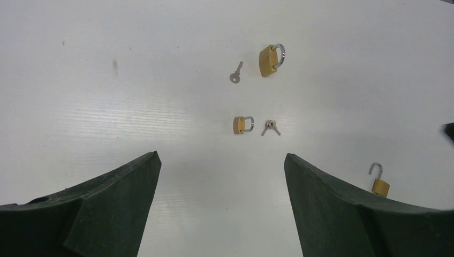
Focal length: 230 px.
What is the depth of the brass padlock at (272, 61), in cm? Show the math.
Physical size ~ 4.8 cm
Edges: (272, 45), (272, 73)
Size in pixels = 73 - 45 = 28 px
Depth = focal length * physical size / size in pixels = 230 * 4.8 / 28 = 39.4 cm
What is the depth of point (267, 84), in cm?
43.9
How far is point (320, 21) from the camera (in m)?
0.483
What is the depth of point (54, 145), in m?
0.330
